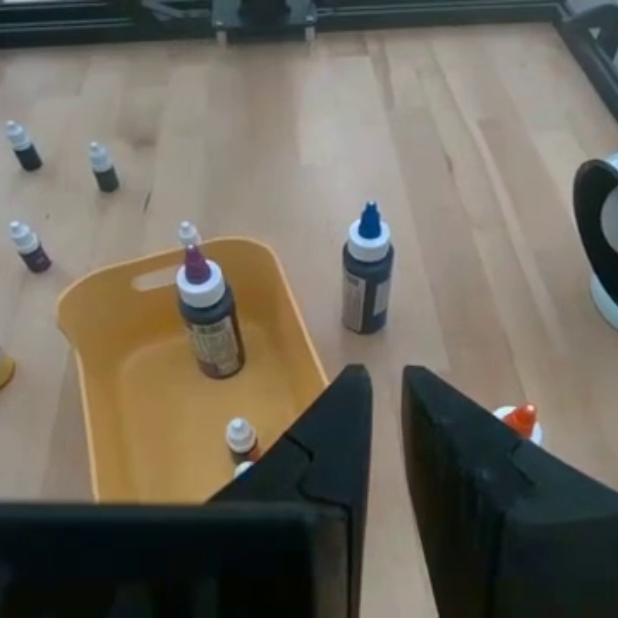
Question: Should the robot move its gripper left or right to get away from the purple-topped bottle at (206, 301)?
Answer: Right

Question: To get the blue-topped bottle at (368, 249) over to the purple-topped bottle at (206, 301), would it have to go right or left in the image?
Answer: Left

